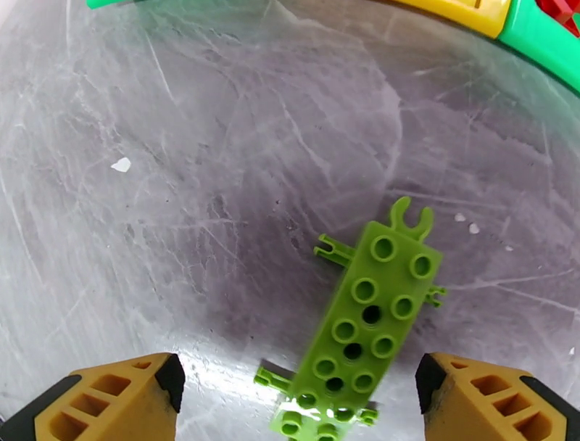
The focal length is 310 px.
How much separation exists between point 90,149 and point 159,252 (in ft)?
0.26

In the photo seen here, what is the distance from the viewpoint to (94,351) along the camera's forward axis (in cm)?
13.4

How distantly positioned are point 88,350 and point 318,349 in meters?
0.14

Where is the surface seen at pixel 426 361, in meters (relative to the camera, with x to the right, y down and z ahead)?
(0.042, 0.046, 0.085)

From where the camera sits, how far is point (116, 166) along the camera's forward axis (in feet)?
0.45

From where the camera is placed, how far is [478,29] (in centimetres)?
9.8

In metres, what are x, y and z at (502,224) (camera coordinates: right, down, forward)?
(0.099, 0.001, 0.121)

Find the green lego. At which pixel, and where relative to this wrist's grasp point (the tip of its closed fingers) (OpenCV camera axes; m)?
[370, 304], offset (0.022, -0.021, 0.009)

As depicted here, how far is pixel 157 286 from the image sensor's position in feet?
0.43

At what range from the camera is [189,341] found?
130 mm

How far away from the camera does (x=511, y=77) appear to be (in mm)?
123

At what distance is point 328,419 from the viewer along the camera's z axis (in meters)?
0.10

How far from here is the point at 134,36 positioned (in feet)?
0.47

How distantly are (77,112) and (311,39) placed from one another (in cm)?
14.9

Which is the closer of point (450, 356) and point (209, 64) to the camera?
point (450, 356)

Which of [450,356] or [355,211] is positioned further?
[355,211]

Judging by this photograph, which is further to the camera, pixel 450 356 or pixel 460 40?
pixel 460 40

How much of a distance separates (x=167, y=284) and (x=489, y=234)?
0.15 m
